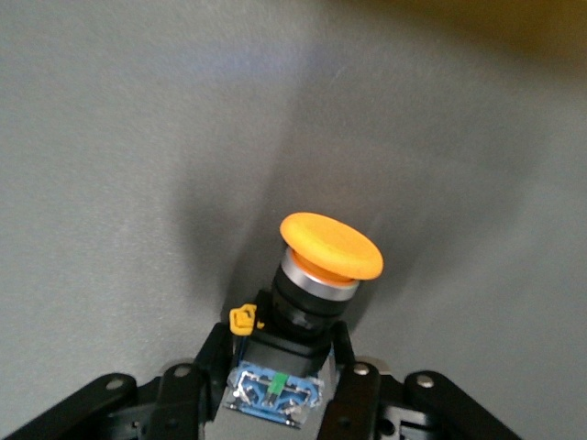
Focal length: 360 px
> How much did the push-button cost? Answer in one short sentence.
The photo doesn't show what the push-button cost, so I can't tell.
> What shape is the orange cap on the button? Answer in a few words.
Round, like a mushroom head
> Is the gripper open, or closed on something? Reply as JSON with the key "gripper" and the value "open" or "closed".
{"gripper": "closed"}
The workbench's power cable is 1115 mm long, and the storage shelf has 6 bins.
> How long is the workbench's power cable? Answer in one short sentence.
The workbench's power cable is 1115 mm long.
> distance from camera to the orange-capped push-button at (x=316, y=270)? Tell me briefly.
About 12.4 centimeters from the camera.
